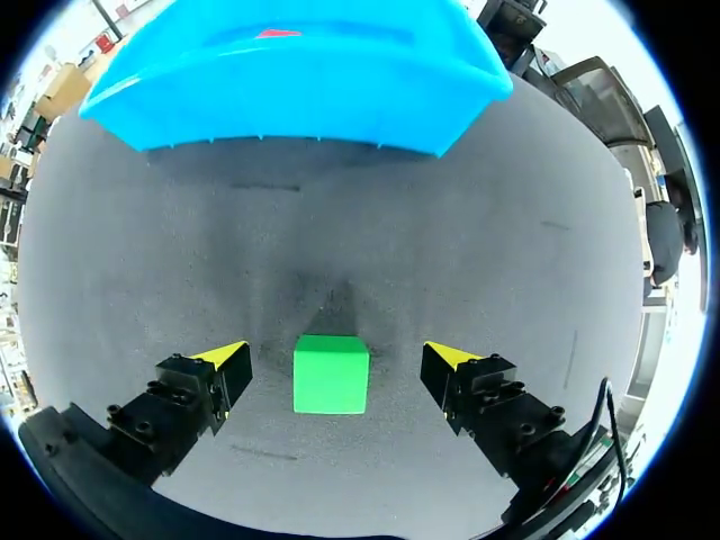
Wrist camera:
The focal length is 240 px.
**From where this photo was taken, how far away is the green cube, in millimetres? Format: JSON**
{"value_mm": 81}

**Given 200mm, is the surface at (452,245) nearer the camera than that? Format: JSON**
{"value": true}

